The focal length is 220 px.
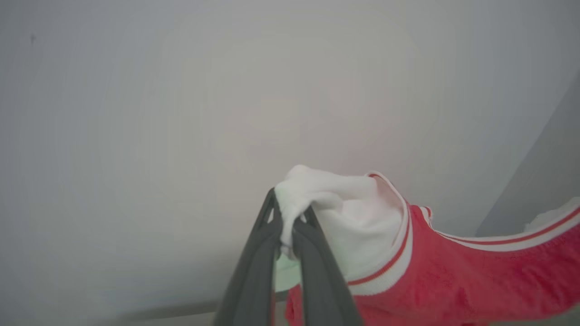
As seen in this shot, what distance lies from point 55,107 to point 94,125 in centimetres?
5.0

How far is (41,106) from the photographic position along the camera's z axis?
9.71 inches

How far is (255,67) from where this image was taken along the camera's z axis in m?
0.270

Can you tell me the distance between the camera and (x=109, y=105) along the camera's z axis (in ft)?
0.823

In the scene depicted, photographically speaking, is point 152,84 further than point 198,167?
No

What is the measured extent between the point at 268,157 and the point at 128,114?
177mm

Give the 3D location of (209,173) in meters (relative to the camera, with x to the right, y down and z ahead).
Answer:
(-0.111, 0.025, 0.309)

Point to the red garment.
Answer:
(453,276)

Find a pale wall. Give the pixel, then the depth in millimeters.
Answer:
(181, 113), 264 millimeters

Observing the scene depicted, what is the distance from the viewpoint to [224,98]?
0.267 m

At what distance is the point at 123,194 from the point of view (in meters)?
0.324

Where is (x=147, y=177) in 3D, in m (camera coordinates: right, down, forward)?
(-0.197, 0.030, 0.307)

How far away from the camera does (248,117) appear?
0.932ft

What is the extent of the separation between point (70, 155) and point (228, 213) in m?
0.226

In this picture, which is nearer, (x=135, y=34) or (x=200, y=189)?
(x=135, y=34)

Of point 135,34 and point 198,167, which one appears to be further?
point 198,167

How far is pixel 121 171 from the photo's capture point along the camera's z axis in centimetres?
30.0

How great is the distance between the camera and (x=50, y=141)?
273 millimetres

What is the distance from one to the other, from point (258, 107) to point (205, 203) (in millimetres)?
170
